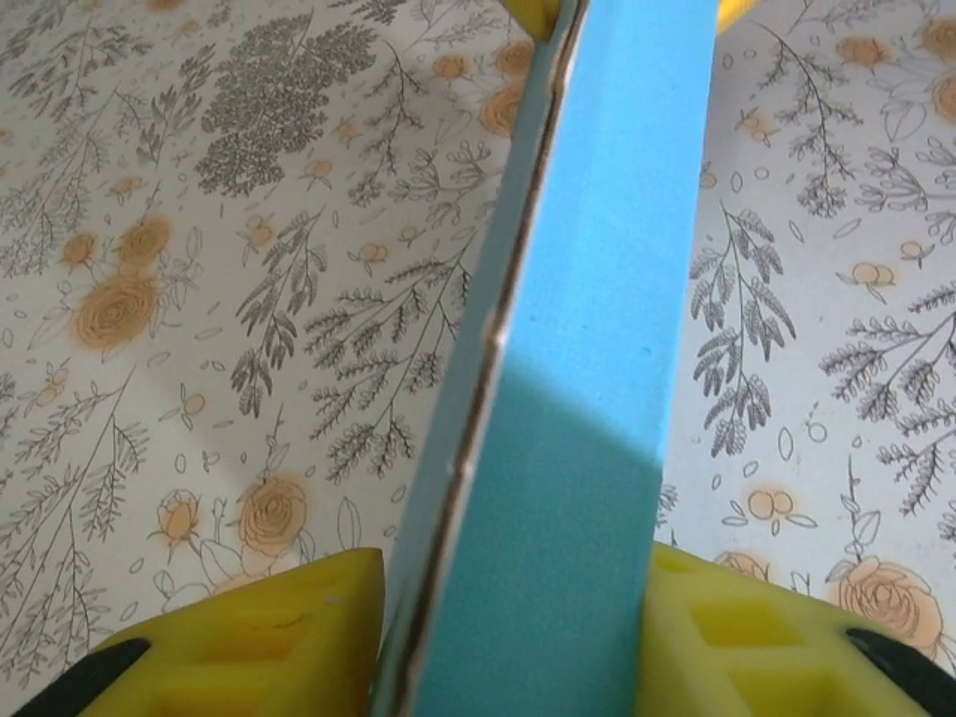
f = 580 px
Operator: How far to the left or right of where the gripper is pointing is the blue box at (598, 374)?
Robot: Roughly 0.6 inches to the right.
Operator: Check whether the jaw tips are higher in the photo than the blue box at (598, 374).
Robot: No.
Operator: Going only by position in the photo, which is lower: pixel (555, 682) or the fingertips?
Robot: In the photo, pixel (555, 682) appears lower than the fingertips.
